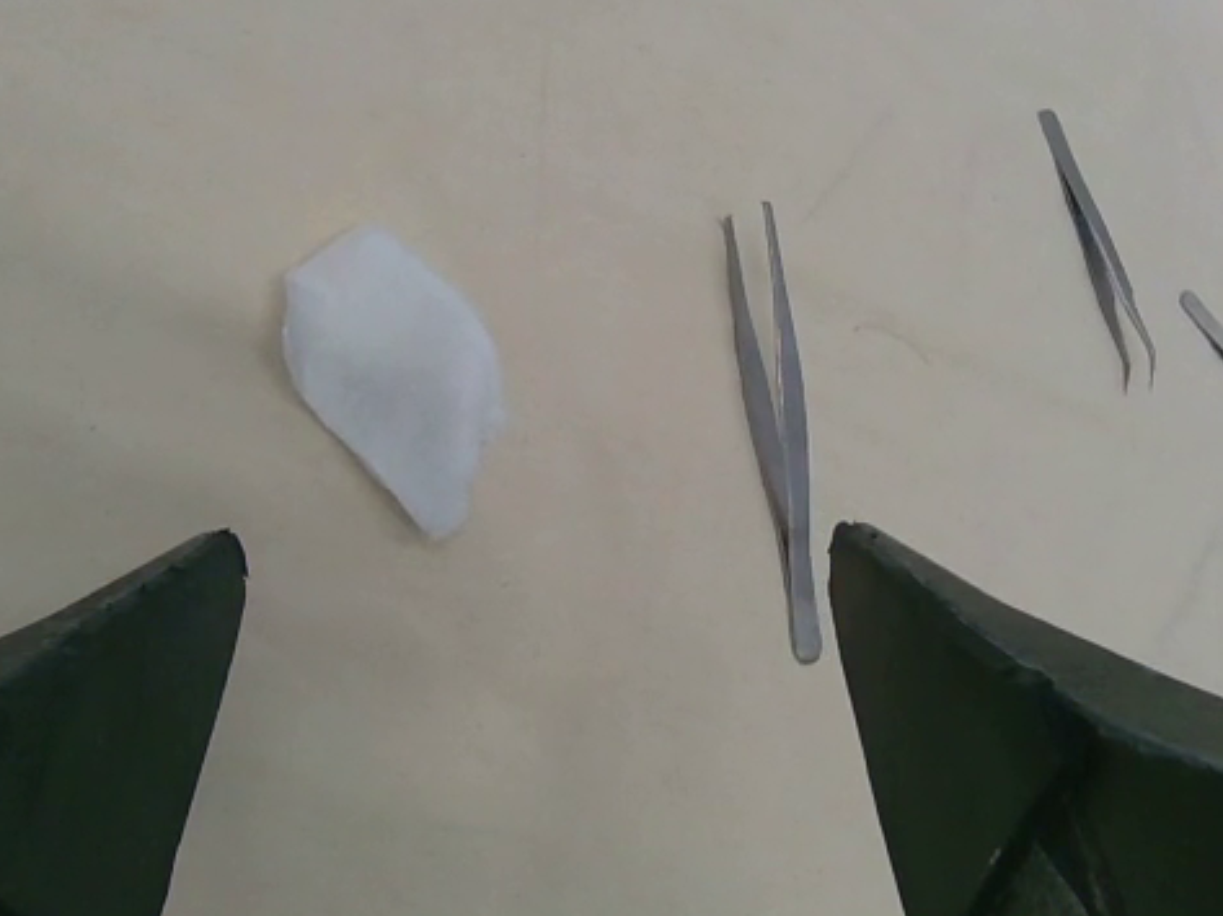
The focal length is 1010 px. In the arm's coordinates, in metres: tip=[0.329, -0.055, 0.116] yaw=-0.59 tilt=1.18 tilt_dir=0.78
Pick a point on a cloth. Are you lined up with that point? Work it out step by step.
Cloth: at (533, 9)
Where the gripper would land, going straight down: (358, 595)
Offset right in the picture ≈ 0.040 m
Offset up in the picture ≈ 0.172 m
Picture right, in the arm's axes = (cos(yaw), sin(yaw)) = (cos(-0.59), sin(-0.59)) = (0.831, -0.556)
Picture up, in the arm's axes = (-sin(yaw), cos(yaw)) = (0.556, 0.831)
Move = offset right × picture right + offset up × picture up = 0.040 × (0.831, -0.556) + 0.172 × (0.556, 0.831) = (0.129, 0.121) m
New position = tip + move = (0.329, -0.055) + (0.129, 0.121) = (0.458, 0.066) m
Length of the move = √(0.129² + 0.121²) = 0.177 m
Lined up (within 0.02 m)? 0.177 ≥ 0.02, so no
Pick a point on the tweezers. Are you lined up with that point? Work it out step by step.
Tweezers: at (774, 415)
Where the gripper would land, going straight down: (358, 595)
Offset right in the picture ≈ 0.122 m
Offset up in the picture ≈ 0.058 m
Picture right, in the arm's axes = (cos(yaw), sin(yaw)) = (cos(-0.59), sin(-0.59)) = (0.831, -0.556)
Picture up, in the arm's axes = (-sin(yaw), cos(yaw)) = (0.556, 0.831)
Move = offset right × picture right + offset up × picture up = 0.122 × (0.831, -0.556) + 0.058 × (0.556, 0.831) = (0.134, -0.020) m
New position = tip + move = (0.329, -0.055) + (0.134, -0.020) = (0.463, -0.075) m
Length of the move = √(0.134² + (-0.020)²) = 0.135 m
Lined up (within 0.02 m)? 0.135 ≥ 0.02, so no
